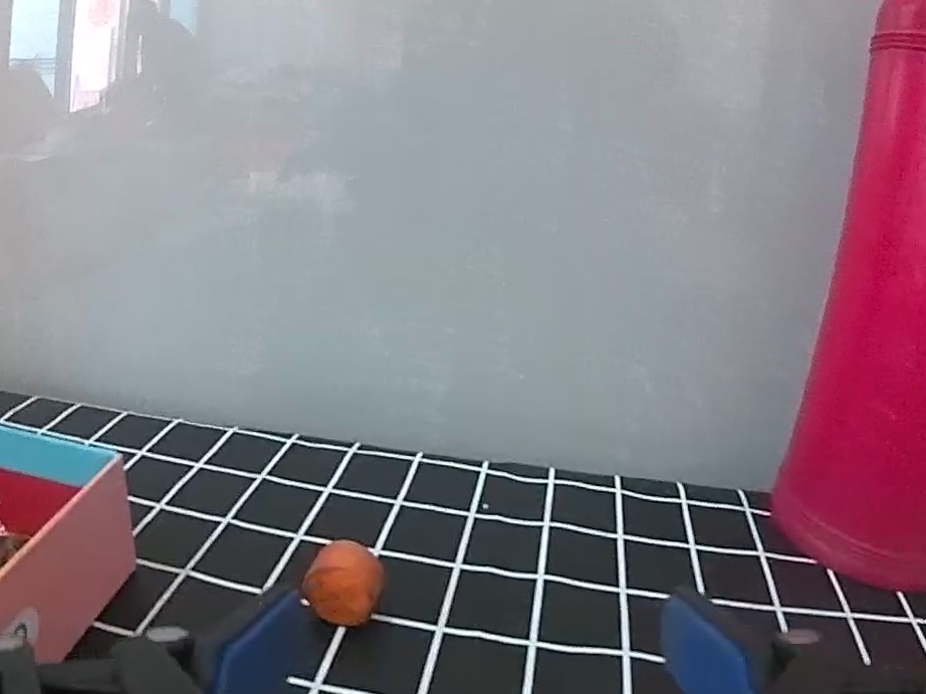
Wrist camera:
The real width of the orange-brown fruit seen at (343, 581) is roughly 30 mm.
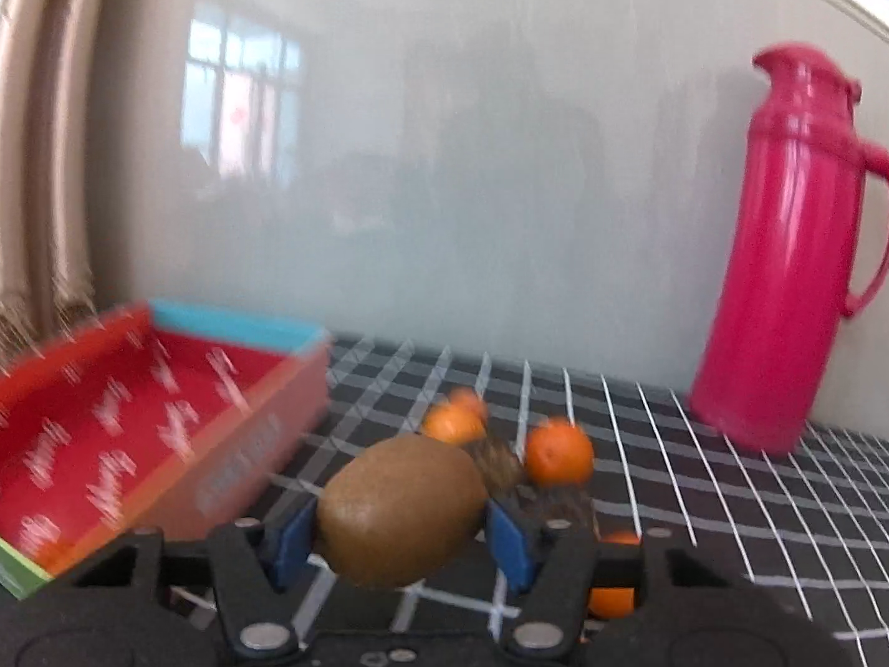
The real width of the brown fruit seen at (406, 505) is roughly 48 mm.
